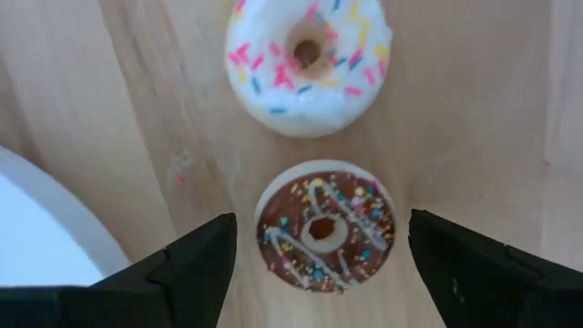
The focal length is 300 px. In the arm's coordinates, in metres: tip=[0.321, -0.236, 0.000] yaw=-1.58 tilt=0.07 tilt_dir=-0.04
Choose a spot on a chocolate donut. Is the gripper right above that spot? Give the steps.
Chocolate donut: pixel (325, 226)
Going straight down, the gripper lands at: (321, 218)
Error right in the picture ≈ 0.000 m
Error up in the picture ≈ 0.004 m
Picture right, in the arm's axes = (cos(yaw), sin(yaw)) = (cos(-1.58), sin(-1.58)) = (-0.009, -1.000)
Picture up, in the arm's axes = (-sin(yaw), cos(yaw)) = (1.000, -0.009)
Move = error right * picture right + error up * picture up = 0.000 * (-0.009, -1.000) + 0.004 * (1.000, -0.009) = (0.004, 0.000) m
New position = tip + move = (0.321, -0.236) + (0.004, 0.000) = (0.325, -0.236) m
Distance to move = sqrt(0.004^2 + 0.000^2) = 0.004 m
Lined up (within 0.02 m)? 0.004 < 0.02, so yes
